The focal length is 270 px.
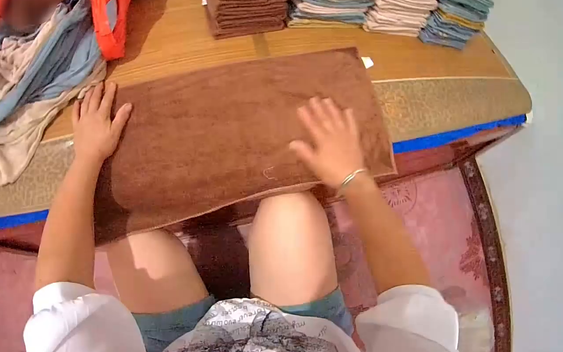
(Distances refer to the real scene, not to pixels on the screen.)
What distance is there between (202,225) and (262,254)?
40.4 cm

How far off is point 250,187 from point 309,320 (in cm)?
24.0

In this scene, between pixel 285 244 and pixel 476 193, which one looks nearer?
pixel 285 244

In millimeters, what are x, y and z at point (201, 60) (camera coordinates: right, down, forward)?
(-145, -210, 447)

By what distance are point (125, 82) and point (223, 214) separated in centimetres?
51.3

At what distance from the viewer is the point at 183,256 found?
440 mm

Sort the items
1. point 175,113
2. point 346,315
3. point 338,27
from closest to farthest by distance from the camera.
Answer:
1. point 175,113
2. point 346,315
3. point 338,27

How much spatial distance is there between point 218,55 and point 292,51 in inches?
5.62

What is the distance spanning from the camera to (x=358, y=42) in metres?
0.517

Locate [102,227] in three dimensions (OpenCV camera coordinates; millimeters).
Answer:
(-298, 90, 374)

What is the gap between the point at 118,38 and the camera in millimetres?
391

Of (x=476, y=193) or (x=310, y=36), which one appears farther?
(x=476, y=193)

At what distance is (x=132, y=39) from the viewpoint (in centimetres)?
43.6

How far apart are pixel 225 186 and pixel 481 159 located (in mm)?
994

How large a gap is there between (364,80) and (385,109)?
0.070 metres

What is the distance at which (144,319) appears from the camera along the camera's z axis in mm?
362

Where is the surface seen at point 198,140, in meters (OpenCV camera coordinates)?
(-0.131, -0.056, 0.413)

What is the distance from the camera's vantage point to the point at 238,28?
1.522ft

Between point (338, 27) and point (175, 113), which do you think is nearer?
point (175, 113)

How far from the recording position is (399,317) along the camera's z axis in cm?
28.4

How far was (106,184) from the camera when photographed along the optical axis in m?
0.371

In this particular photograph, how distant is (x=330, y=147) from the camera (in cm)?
43.2

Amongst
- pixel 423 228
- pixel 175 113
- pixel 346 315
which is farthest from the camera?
pixel 423 228
